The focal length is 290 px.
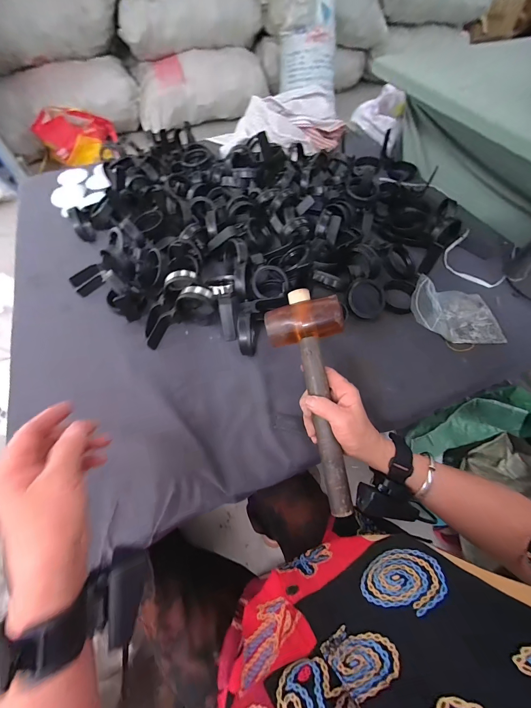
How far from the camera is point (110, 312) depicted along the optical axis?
544mm

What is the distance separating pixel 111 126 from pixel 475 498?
2.447m

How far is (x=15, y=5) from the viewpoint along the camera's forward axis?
144.4 centimetres

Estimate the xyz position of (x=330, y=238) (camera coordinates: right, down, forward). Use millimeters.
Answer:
(135, -239, 599)

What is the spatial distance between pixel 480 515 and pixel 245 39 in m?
2.566

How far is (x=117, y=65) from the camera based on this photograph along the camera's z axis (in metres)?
1.643

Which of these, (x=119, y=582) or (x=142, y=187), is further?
(x=142, y=187)

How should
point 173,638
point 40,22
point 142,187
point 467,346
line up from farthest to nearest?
1. point 40,22
2. point 142,187
3. point 467,346
4. point 173,638

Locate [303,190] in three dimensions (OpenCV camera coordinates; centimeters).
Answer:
(8.7, -37.7, 66.7)

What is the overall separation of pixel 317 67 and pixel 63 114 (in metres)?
1.480

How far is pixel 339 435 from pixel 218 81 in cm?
217.8

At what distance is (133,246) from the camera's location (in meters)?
0.573

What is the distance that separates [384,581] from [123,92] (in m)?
2.460

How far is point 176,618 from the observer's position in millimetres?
379

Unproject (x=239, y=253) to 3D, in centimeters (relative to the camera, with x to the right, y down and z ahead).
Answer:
(-4.8, -18.6, 53.5)

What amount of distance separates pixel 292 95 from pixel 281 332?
2.752 feet

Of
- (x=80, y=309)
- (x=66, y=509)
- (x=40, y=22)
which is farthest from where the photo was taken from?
(x=40, y=22)

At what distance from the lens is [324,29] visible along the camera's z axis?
5.417 feet

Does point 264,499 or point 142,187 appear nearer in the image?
point 264,499

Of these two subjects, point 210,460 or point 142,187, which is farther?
point 142,187

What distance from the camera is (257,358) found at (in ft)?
1.582

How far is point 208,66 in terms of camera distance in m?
1.713

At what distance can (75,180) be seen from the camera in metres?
0.773
